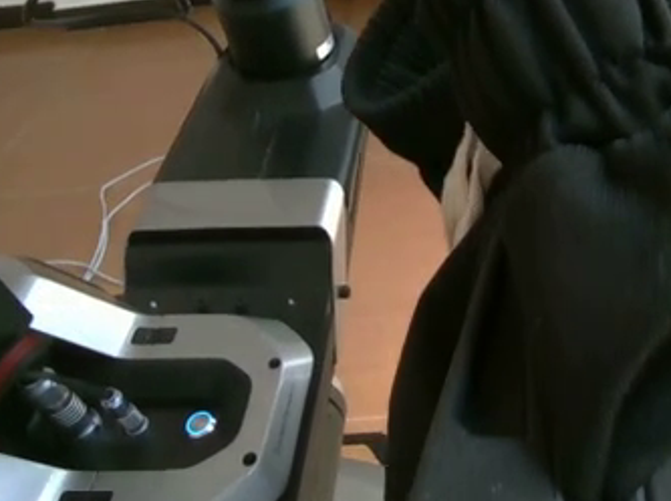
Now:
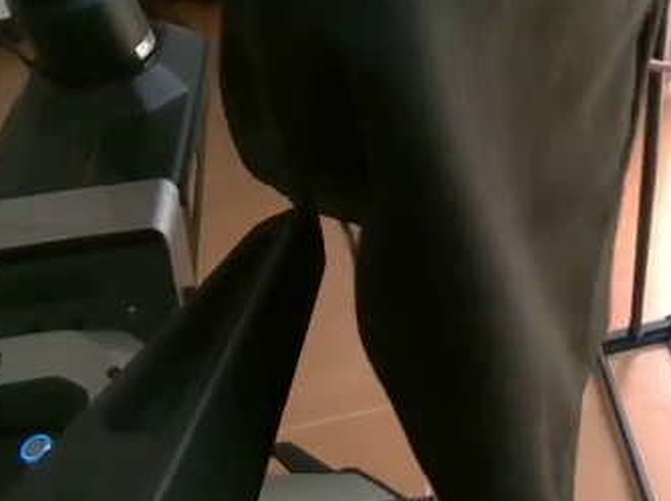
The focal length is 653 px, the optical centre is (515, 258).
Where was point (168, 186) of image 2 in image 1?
[335, 186]
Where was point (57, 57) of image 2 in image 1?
[248, 52]
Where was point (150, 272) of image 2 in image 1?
[311, 268]
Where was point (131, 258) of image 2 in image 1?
[297, 252]
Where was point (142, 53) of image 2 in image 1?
[321, 54]
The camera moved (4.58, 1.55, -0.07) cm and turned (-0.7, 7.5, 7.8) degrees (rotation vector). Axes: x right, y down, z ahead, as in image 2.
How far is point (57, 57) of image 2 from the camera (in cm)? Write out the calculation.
Match in image 1: (248, 52)
Lens distortion: too large to triangulate
Estimated depth ~ 48.9 cm
